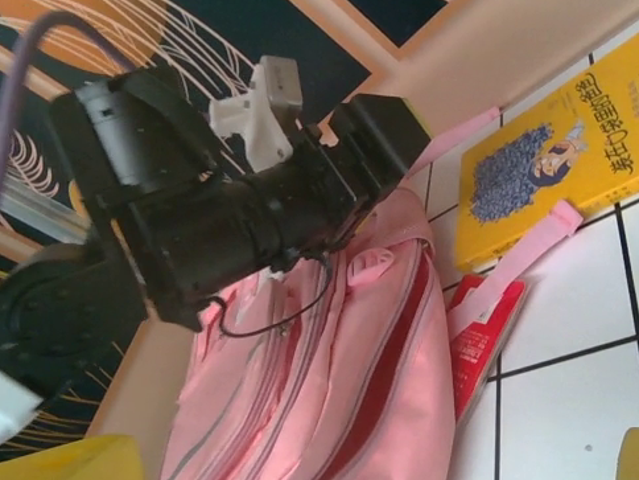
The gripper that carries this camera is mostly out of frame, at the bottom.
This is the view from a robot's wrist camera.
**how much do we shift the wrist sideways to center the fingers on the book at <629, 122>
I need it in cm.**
18.4 centimetres right

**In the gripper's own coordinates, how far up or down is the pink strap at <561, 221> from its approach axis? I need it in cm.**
6.5 centimetres down

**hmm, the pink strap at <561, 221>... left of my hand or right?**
right

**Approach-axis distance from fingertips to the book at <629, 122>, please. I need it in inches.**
about 12.2 inches

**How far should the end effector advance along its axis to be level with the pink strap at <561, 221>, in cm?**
about 28.0 centimetres

